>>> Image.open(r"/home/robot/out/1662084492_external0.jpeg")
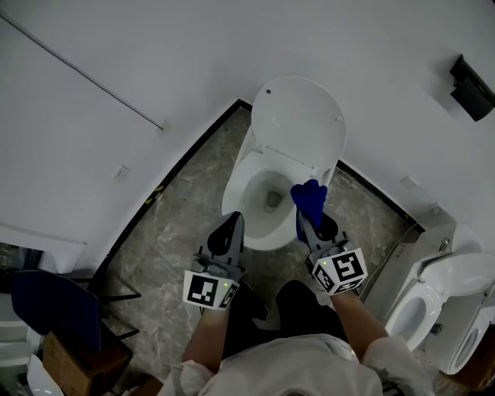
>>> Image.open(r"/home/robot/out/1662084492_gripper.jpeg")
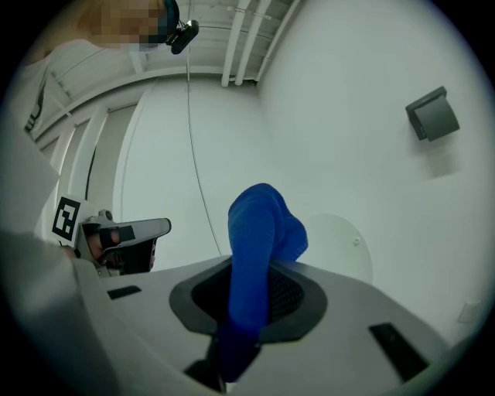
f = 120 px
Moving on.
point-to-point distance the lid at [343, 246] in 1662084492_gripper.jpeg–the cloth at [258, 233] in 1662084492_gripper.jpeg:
359 mm
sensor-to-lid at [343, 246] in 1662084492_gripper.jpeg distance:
282 mm
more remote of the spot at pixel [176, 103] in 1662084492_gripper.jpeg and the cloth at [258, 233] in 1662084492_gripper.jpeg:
The spot at pixel [176, 103] in 1662084492_gripper.jpeg
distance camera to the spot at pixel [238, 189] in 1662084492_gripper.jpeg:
984 mm
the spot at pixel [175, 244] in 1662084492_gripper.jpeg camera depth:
775 mm
